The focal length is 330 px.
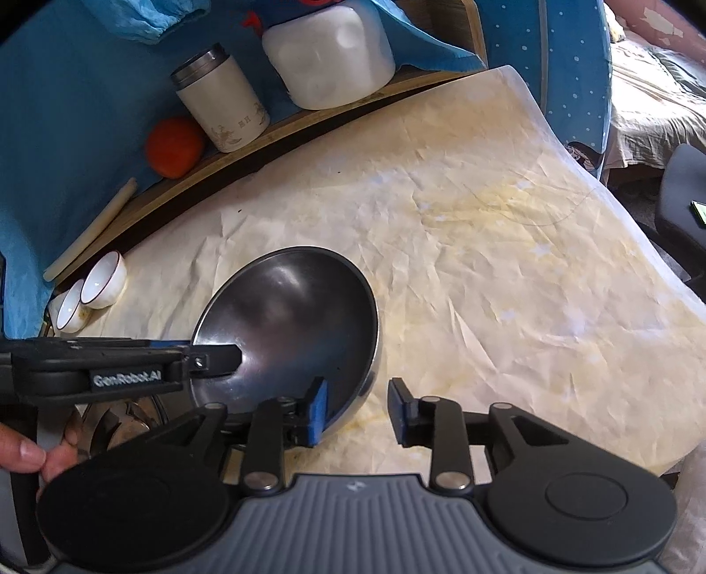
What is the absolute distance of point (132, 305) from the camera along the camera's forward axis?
33.4 centimetres

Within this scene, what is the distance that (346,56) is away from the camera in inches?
8.52

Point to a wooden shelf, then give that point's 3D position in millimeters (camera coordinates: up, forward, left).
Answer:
(247, 150), at (163, 300, 114)

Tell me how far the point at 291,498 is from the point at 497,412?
0.060 metres

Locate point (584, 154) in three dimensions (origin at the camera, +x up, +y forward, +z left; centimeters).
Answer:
(23.8, 37.8, -35.5)

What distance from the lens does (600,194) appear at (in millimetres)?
201

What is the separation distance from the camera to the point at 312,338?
0.599 feet

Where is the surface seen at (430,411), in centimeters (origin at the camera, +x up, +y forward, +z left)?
(-3.2, 9.5, -2.2)

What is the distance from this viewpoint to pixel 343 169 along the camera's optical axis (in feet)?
1.009

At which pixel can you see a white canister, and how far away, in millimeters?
(221, 104), 247 millimeters

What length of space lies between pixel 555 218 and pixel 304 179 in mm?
243

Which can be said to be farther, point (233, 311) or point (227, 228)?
point (227, 228)

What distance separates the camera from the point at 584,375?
0.147m

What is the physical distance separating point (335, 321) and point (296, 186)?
0.204 m

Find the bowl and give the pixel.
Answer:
(291, 327)

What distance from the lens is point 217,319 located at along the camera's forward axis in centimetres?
18.7

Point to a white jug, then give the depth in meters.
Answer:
(329, 62), 0.219 meters

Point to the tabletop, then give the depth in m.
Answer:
(508,247), 0.209 m

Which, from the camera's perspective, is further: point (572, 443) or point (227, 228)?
point (227, 228)

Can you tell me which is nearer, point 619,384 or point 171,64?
point 619,384

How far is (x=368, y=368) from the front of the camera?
0.146 m

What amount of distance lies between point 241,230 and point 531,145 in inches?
11.88
